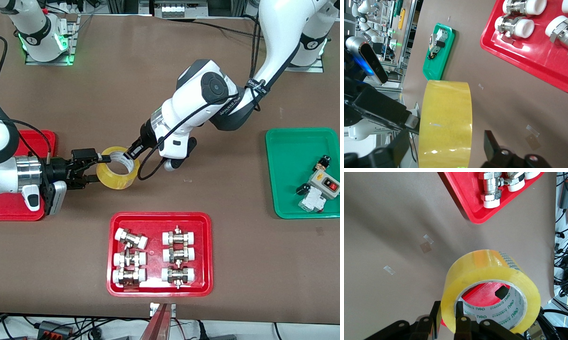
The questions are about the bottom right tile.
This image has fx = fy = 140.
[INFO] real distance the point at (393, 233) to the point at (446, 329) (cm): 51.0
[INFO] the tape at pixel (491, 287) depth estimate (cm): 55.6
[INFO] distant one of the point at (556, 210), the point at (393, 233): point at (556, 210)
